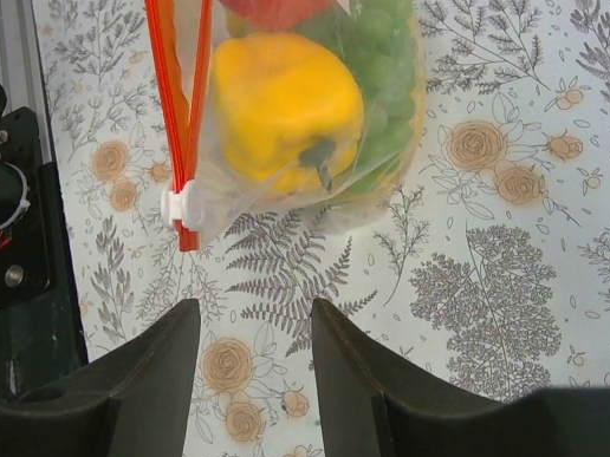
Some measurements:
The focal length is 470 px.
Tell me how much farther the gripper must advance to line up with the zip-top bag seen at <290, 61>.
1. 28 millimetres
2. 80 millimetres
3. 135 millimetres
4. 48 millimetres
3
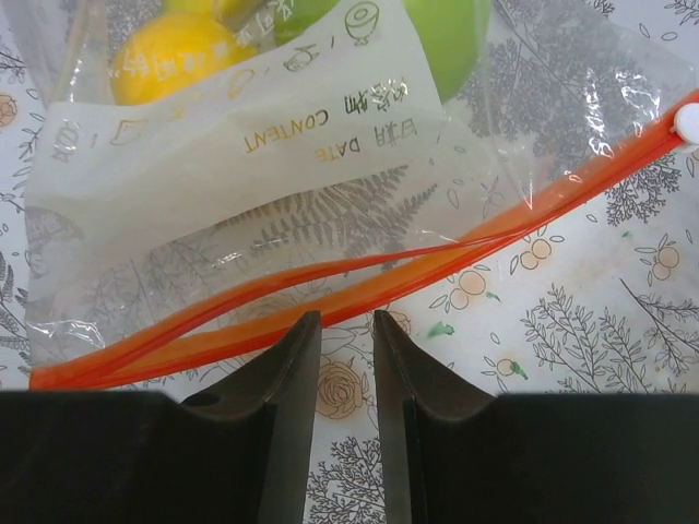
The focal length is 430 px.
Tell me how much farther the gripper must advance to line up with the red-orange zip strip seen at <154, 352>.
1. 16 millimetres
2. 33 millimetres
1
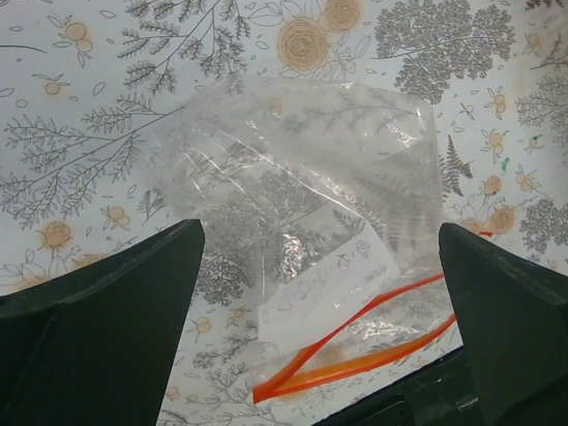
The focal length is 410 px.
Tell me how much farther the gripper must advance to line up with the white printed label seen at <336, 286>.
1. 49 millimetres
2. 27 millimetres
1
